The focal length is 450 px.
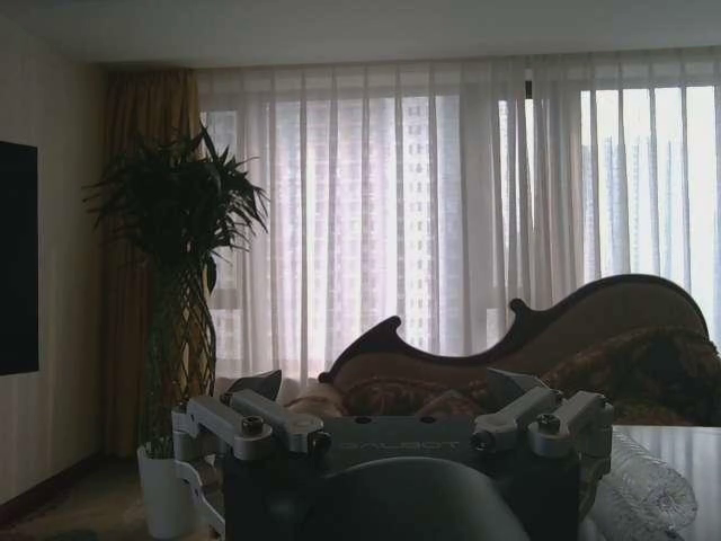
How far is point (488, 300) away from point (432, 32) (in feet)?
4.74

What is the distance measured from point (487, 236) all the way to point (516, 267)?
247 mm

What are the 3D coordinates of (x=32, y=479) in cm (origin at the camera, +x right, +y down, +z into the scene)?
(-156.6, 96.9, 208.9)

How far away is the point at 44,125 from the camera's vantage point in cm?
214.0

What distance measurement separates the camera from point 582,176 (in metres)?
2.56

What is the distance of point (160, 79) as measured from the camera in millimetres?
2570

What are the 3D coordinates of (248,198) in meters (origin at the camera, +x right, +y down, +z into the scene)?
(-0.549, -0.370, 2.142)

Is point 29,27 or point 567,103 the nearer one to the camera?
point 29,27

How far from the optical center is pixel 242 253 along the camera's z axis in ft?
8.79

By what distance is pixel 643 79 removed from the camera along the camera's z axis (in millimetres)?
2541

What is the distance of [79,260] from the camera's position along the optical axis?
2385mm

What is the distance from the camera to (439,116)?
259.6cm

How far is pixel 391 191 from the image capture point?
8.547 feet

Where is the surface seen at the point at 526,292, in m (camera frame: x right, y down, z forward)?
(0.941, 0.097, 2.533)

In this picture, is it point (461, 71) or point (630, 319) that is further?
point (461, 71)

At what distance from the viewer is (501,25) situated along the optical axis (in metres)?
2.09

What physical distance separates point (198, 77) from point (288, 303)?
1.49 meters

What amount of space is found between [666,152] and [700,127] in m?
0.23

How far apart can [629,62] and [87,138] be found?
310.5 centimetres

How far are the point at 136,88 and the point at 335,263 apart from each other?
1.54 metres

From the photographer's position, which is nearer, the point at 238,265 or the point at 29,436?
the point at 29,436
